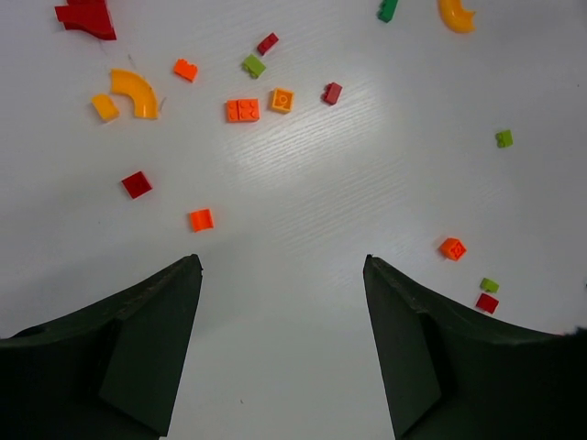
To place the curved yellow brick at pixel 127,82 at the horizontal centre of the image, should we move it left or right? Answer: Right.
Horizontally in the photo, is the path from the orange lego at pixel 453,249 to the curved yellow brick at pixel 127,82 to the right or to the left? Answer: Left.
